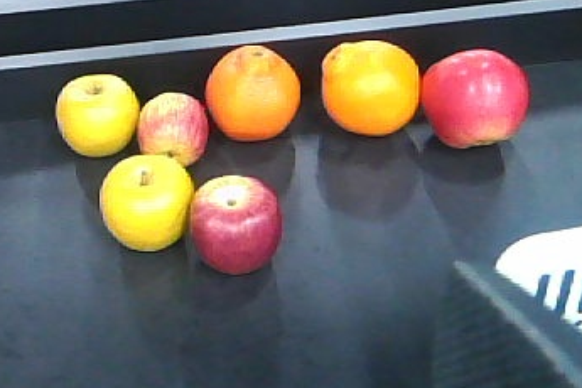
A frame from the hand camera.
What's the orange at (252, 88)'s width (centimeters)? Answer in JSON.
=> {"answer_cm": 8.7}
